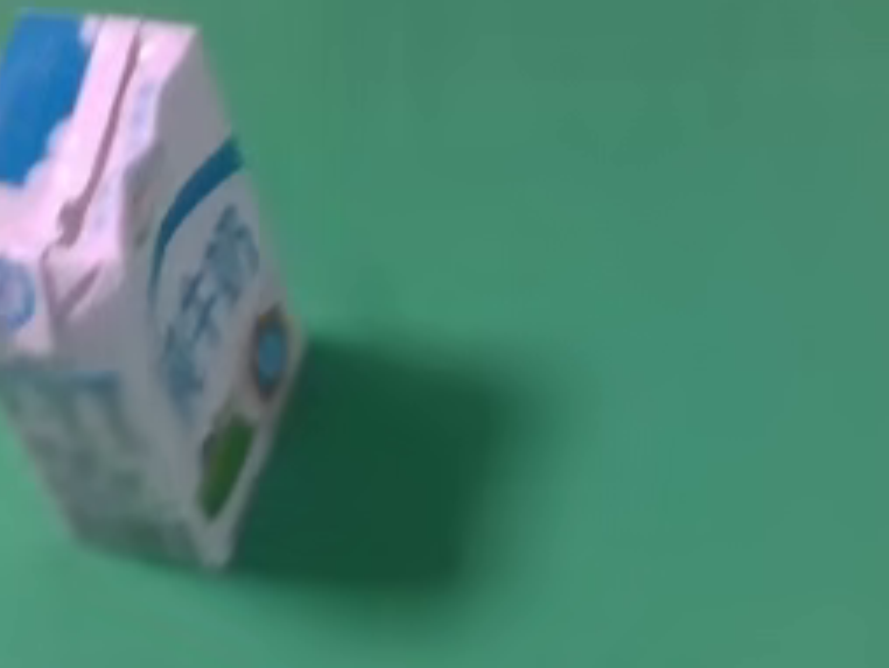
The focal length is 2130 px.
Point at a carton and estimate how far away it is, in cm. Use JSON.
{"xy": [92, 257], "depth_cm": 40.5}
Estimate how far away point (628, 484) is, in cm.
48.8
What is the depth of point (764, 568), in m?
0.47
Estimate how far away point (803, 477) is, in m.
0.48
